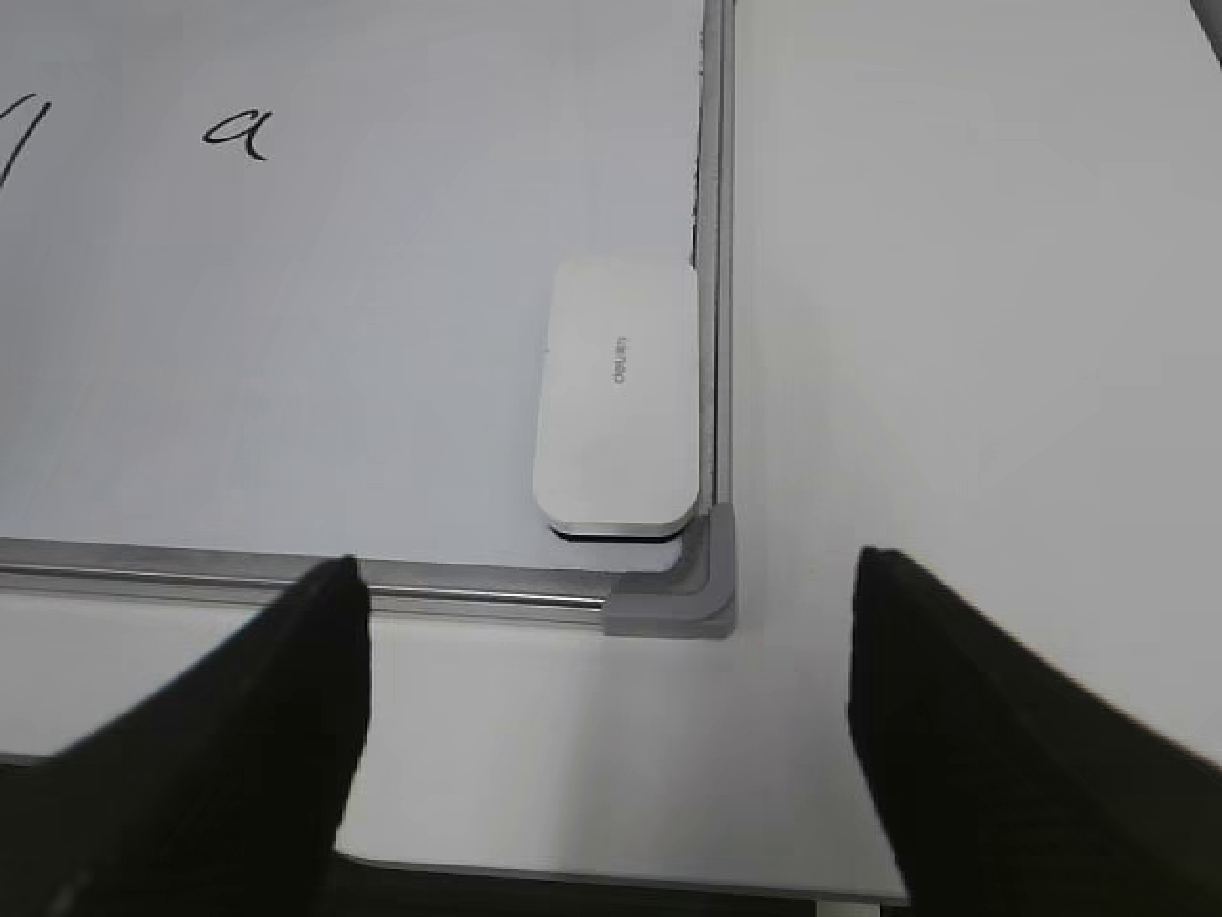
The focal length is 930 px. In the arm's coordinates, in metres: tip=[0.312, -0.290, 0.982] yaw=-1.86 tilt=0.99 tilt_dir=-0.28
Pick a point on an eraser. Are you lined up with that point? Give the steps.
Eraser: at (615, 392)
Going straight down, the gripper lands at: (606, 858)
Error right in the picture ≈ 0.005 m
Error up in the picture ≈ 0.159 m
Picture right, in the arm's axes = (cos(yaw), sin(yaw)) = (cos(-1.86), sin(-1.86)) = (-0.285, -0.958)
Picture up, in the arm's axes = (-sin(yaw), cos(yaw)) = (0.958, -0.285)
Move = error right × picture right + error up × picture up = 0.005 × (-0.285, -0.958) + 0.159 × (0.958, -0.285) = (0.151, -0.050) m
Target = tip + move = (0.312, -0.290) + (0.151, -0.050) = (0.463, -0.340) m
Distance to move = √(0.151² + (-0.050)²) = 0.159 m
Lined up (within 0.02 m)? 0.159 ≥ 0.02, so no
